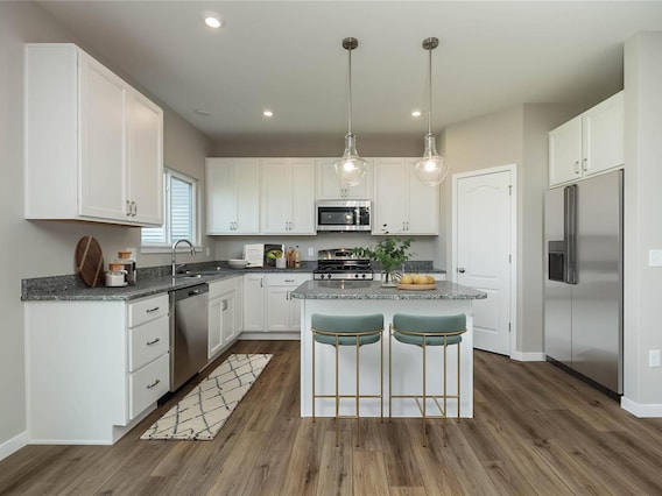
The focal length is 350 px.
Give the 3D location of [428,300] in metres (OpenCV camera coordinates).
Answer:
(0.70, 0.38, 2.50)

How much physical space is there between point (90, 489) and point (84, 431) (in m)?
0.50

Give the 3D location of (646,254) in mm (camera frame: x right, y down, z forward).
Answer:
(2251, 46, 2505)

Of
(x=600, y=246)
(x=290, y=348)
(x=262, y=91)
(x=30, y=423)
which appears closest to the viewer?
(x=30, y=423)

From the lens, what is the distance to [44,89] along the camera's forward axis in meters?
2.07

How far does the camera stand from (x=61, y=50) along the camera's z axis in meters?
2.07

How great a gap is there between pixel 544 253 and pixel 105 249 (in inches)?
163

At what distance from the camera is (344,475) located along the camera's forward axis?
183 cm

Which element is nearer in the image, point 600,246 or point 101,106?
point 101,106

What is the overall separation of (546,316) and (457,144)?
2188 millimetres

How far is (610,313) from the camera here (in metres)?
2.75

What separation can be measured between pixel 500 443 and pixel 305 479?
1.22 meters

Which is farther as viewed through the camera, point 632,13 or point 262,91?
point 262,91

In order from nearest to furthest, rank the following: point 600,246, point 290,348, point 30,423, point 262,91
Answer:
point 30,423 → point 600,246 → point 262,91 → point 290,348

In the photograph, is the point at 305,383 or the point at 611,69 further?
the point at 611,69

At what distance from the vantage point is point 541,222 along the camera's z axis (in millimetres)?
3708

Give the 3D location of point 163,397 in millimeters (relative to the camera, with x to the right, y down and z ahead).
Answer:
(-1320, 1180, 2706)

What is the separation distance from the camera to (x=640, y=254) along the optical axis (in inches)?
98.6

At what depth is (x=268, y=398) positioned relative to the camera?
277cm

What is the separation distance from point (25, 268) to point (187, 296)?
1.09 m

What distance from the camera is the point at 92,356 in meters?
2.09

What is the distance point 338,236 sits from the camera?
5080 millimetres

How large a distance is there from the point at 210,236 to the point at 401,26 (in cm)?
365
